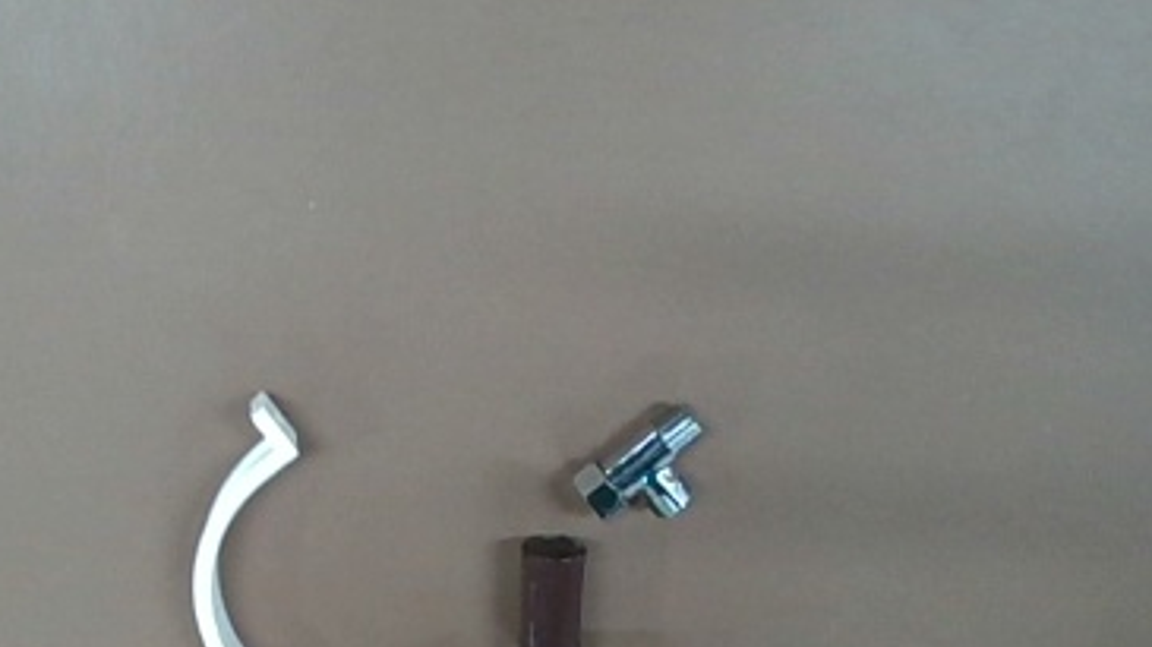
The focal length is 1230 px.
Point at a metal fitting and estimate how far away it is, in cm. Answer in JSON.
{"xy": [629, 471], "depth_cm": 53.2}
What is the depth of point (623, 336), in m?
0.53
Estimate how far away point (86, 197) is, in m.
0.50
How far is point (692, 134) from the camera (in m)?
0.51
